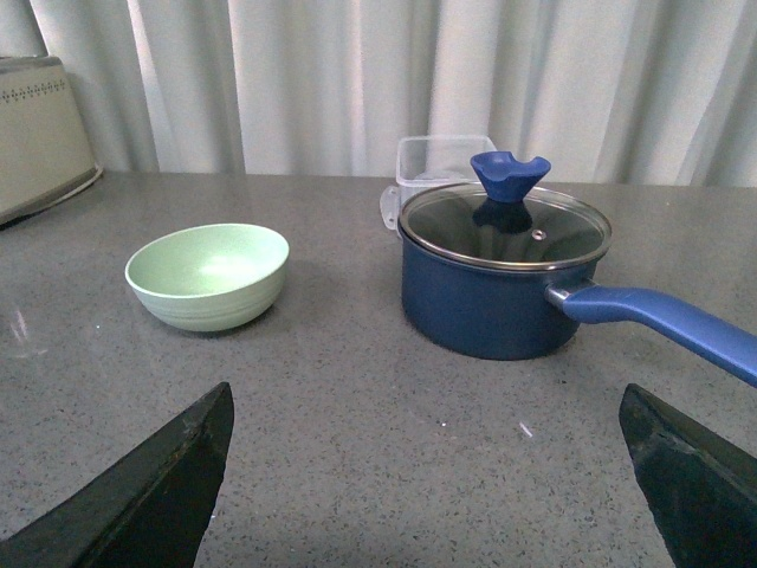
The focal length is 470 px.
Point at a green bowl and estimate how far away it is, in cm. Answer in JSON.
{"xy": [211, 277], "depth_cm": 45.6}
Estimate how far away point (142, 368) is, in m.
0.36
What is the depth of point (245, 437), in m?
0.30
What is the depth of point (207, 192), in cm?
71.1
